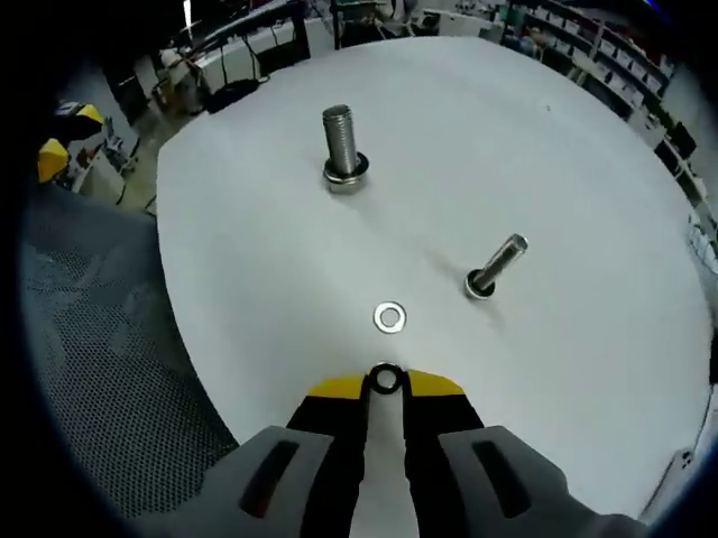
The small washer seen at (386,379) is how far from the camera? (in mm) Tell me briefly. 125 mm.
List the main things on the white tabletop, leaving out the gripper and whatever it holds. A larger metal bolt, a smaller metal bolt and a flat silver washer are on the tabletop.
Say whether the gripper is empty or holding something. Holding a dark ring
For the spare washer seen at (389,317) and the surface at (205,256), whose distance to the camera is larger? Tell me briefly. The surface at (205,256) lies farther out.
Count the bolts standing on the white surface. Two bolts
